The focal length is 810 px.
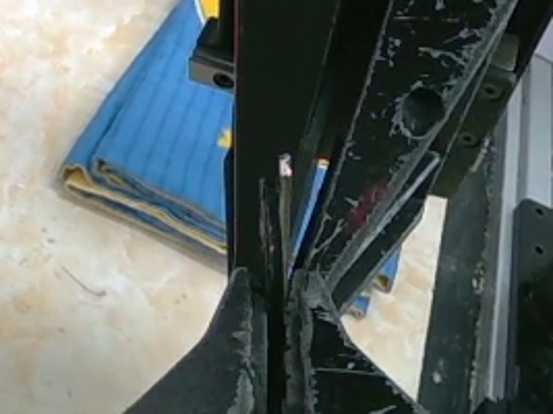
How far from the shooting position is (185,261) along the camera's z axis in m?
0.449

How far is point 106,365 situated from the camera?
1.283 feet

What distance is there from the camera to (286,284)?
13.5cm

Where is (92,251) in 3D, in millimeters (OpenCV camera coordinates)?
(-98, 24, 430)

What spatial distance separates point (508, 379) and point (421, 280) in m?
0.078

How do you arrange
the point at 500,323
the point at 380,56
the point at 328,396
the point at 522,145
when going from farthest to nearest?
the point at 522,145 → the point at 500,323 → the point at 380,56 → the point at 328,396

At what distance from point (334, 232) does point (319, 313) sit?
0.035 meters

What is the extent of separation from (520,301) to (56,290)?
28.1 centimetres

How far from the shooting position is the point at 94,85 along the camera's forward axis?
512 millimetres

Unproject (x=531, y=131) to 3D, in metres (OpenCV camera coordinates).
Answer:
(0.209, -0.062, 0.662)

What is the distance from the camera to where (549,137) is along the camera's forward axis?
2.179 ft

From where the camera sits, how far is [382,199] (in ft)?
0.485

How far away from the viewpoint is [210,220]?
445 mm

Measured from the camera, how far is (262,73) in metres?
0.148

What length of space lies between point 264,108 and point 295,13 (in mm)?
20

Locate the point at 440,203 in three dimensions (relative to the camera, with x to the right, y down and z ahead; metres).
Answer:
(0.113, -0.002, 0.559)

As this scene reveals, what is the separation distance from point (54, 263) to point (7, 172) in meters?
0.065

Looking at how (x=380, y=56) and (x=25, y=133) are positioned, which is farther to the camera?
(x=25, y=133)

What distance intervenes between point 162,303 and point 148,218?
0.166 ft

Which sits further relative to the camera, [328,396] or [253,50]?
[253,50]

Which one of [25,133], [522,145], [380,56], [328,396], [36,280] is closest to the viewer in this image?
[328,396]

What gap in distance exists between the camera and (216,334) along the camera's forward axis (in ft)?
0.364

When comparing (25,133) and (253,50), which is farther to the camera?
(25,133)
